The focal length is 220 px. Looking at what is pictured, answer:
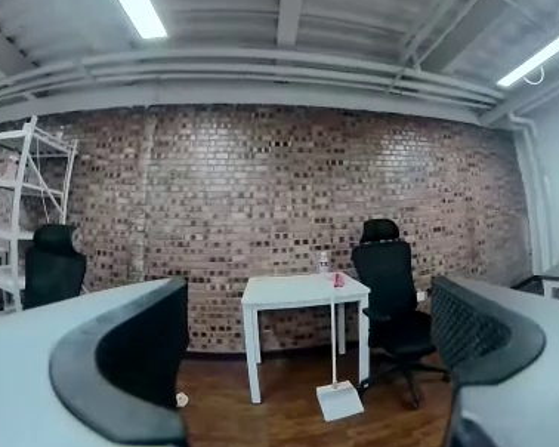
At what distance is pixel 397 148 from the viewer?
6.577ft

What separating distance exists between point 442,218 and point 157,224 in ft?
9.130

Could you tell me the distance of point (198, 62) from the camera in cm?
154.2

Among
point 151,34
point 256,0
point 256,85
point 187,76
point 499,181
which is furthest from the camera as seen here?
point 499,181

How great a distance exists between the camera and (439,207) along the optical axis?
6.614 feet

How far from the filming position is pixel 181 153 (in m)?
1.886

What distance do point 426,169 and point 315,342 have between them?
80.63 inches

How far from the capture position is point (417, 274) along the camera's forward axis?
6.516 ft

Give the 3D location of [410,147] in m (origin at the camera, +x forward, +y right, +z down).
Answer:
(2.014, 1.391, -0.777)

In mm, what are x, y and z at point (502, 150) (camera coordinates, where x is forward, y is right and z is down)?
(2106, 3125, -888)

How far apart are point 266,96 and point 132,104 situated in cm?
137.6

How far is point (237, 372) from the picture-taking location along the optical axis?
1.713 m

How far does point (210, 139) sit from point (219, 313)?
4.929ft

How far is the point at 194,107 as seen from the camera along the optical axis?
189.5 cm

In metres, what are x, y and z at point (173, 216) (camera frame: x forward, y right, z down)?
(1.875, -0.909, -0.036)

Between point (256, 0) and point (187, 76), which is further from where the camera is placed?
point (187, 76)

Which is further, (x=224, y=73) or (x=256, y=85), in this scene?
(x=256, y=85)

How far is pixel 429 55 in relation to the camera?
1611mm

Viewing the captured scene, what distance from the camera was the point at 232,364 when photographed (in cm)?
182.4

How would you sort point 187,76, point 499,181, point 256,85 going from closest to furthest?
point 187,76
point 256,85
point 499,181

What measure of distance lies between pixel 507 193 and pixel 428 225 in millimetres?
1589

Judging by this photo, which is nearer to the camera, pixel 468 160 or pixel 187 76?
pixel 187 76

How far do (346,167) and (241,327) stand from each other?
1700 millimetres
